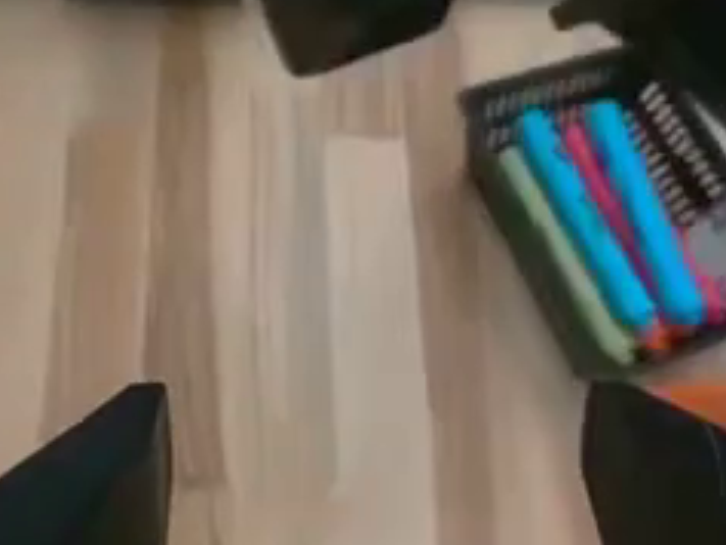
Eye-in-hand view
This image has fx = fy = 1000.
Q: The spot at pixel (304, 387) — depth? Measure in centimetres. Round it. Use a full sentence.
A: Seen from the camera, the spot at pixel (304, 387) lies at a depth of 46 centimetres.
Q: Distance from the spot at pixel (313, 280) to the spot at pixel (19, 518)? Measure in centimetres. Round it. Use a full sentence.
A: Going straight from the spot at pixel (19, 518) to the spot at pixel (313, 280) covers 42 centimetres.
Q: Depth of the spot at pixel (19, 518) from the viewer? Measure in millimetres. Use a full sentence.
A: The spot at pixel (19, 518) has a depth from the camera of 72 millimetres.
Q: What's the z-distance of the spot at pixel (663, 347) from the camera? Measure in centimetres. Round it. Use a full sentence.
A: The distance between the lens and the spot at pixel (663, 347) is 47 centimetres.
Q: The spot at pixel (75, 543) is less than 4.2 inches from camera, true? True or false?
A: true
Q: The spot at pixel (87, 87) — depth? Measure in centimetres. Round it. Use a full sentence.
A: Seen from the camera, the spot at pixel (87, 87) lies at a depth of 51 centimetres.
